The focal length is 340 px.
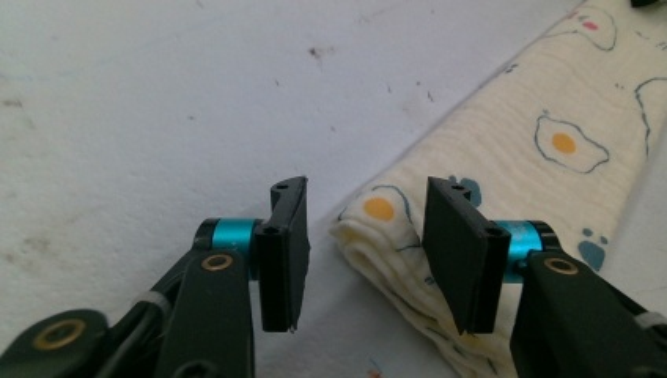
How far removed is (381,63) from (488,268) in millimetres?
125

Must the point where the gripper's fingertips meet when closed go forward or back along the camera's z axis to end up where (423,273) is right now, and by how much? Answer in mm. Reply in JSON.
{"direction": "back", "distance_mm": 18}

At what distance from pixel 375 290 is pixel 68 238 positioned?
0.096 meters

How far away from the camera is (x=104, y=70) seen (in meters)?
0.130

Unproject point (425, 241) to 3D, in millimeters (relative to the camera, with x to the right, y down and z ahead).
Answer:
(26, 15, 95)

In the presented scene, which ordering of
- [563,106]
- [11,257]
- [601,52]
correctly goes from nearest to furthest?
[11,257] < [563,106] < [601,52]

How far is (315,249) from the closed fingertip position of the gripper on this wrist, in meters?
0.021

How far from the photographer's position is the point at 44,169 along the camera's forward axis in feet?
0.355

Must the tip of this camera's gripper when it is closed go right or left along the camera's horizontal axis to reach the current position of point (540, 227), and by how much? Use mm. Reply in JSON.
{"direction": "right", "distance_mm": 37}

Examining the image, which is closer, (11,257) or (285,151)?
(11,257)

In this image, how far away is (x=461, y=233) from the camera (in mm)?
76

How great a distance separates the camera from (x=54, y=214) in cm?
10.3

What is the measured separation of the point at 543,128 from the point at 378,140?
67 mm

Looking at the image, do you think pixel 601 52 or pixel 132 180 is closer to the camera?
pixel 132 180

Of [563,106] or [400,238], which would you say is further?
[563,106]

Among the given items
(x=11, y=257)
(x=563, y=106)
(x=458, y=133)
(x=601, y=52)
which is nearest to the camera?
(x=11, y=257)

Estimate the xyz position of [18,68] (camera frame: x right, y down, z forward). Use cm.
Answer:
(-11.4, -4.3, 12.2)

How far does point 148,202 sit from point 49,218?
0.089 feet

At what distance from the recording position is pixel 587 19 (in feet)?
0.632

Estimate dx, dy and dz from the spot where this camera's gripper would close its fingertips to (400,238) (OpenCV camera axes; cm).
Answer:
(0.9, 0.7, -1.6)

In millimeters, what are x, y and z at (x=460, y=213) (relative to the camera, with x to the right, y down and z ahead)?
(29, 5, 77)

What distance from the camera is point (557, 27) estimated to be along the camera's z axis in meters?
0.193

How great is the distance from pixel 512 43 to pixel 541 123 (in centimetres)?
8.7

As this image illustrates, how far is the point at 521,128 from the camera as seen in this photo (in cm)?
13.3

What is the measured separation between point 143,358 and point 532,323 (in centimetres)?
7.0

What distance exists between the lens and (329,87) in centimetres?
15.2

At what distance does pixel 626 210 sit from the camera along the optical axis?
6.23 inches
